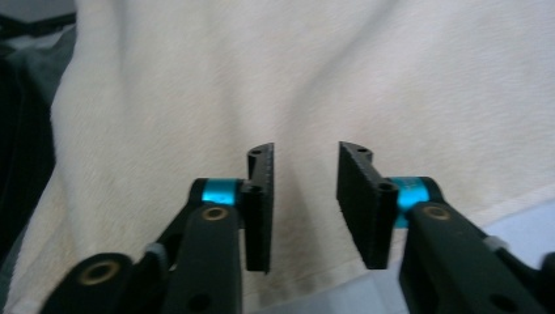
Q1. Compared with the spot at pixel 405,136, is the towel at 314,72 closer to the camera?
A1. no

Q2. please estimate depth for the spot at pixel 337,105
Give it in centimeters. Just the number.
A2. 15.0

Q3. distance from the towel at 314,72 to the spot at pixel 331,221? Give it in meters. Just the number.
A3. 0.087

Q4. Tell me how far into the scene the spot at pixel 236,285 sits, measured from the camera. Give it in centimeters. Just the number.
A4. 4.9

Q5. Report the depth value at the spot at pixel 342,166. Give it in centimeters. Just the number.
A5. 9.9

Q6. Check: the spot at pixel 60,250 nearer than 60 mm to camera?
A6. no

